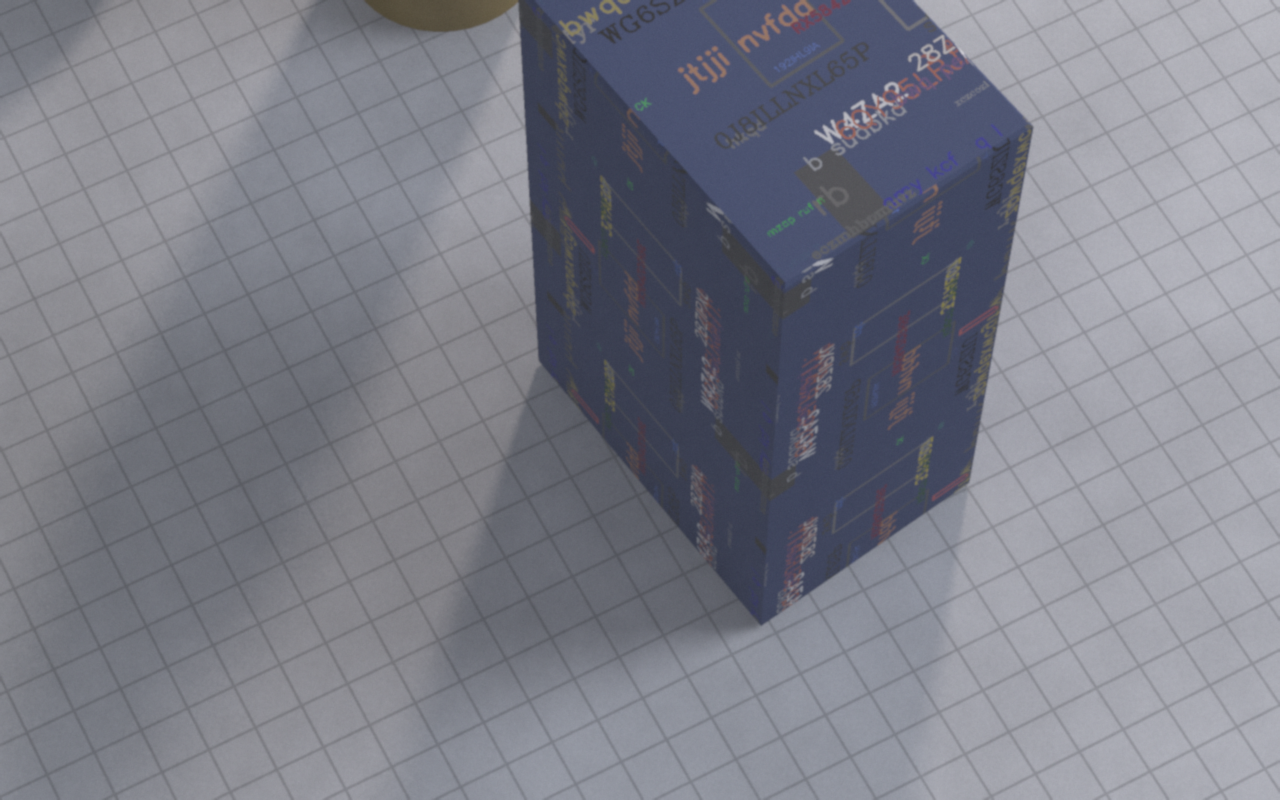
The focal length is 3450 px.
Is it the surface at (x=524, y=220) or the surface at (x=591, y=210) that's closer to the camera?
It's the surface at (x=591, y=210).

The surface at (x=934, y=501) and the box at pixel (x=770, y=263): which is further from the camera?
The surface at (x=934, y=501), by depth.

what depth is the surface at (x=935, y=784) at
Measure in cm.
78.7 cm.

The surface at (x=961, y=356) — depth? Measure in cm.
75.7 cm from the camera.

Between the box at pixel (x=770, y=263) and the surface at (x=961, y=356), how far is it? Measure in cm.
I get 9.9 cm.

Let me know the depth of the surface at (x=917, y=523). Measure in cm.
Close to 81.9 cm.

